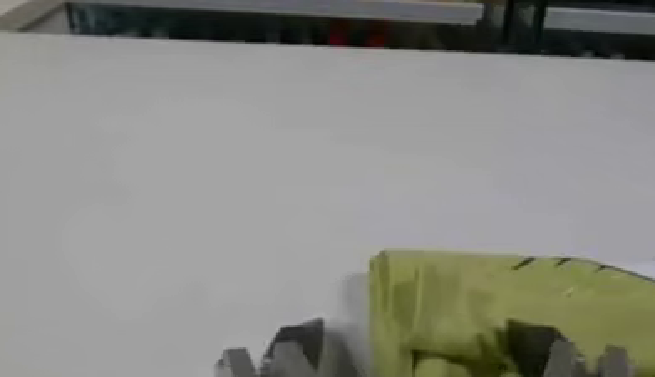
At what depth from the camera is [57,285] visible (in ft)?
0.860

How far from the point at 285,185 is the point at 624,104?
12.70 inches

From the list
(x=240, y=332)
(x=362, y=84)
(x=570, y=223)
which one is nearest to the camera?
(x=240, y=332)

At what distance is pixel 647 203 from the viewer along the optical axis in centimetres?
33.5

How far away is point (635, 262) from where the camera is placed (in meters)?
0.286

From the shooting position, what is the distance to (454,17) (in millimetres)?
1013

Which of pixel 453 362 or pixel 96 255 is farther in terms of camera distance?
pixel 96 255

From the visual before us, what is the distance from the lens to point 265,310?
251 millimetres

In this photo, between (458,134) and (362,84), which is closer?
(458,134)

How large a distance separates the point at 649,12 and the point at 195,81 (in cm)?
94.4

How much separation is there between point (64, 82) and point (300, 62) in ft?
0.625

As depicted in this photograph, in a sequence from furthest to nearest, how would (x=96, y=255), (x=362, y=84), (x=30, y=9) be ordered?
(x=30, y=9), (x=362, y=84), (x=96, y=255)

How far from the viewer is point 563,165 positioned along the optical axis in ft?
1.219

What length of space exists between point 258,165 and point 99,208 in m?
0.095

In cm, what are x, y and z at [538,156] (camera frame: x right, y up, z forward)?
(15.1, 2.3, 38.2)

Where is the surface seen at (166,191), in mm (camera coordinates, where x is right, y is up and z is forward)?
(-92, -2, 329)

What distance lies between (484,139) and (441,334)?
0.642ft

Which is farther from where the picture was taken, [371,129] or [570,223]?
[371,129]

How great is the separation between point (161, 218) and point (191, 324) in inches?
3.25

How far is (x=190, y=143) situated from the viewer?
37.8 centimetres

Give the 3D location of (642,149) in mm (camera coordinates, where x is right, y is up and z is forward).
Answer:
(238, 29, 396)

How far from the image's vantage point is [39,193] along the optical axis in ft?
1.063

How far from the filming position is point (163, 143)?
377 mm
